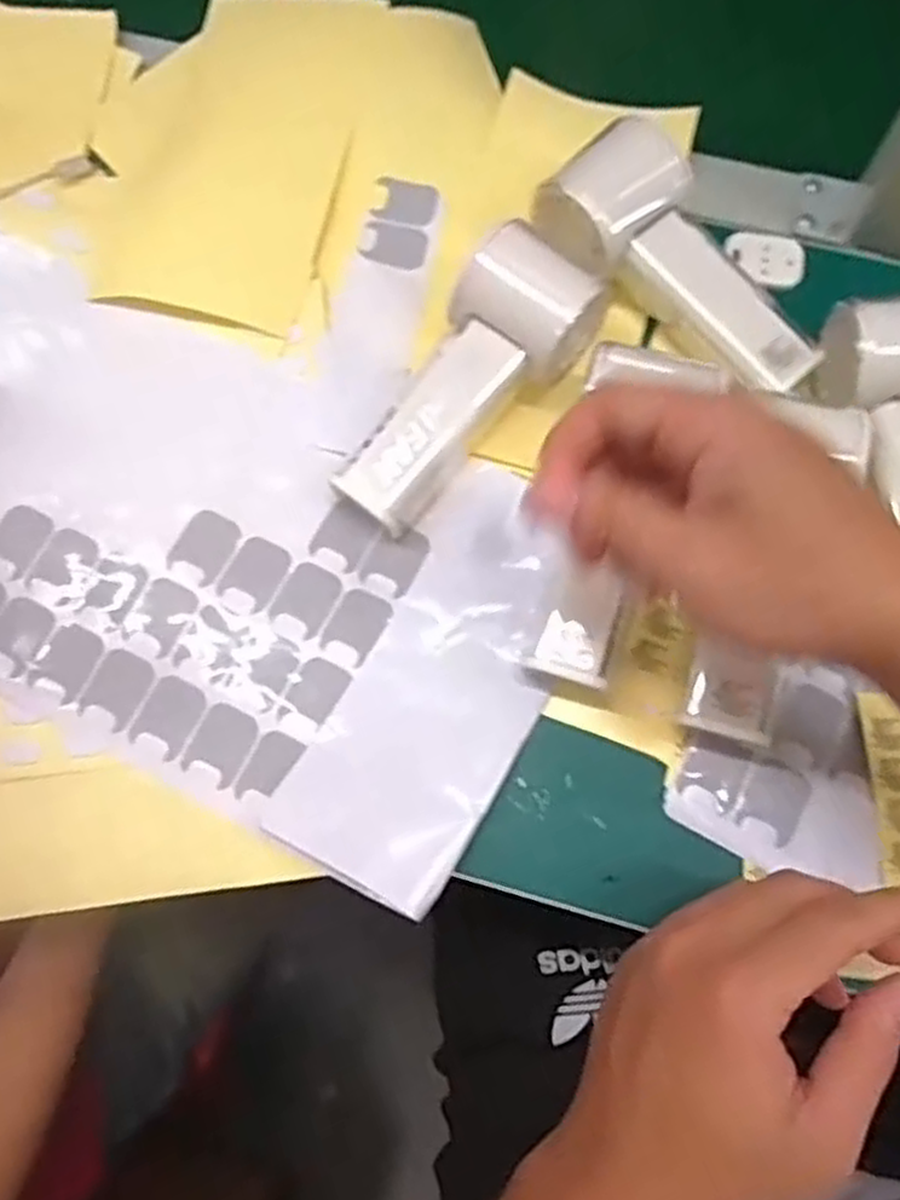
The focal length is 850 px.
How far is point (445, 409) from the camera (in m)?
0.36
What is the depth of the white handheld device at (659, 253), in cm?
40.3
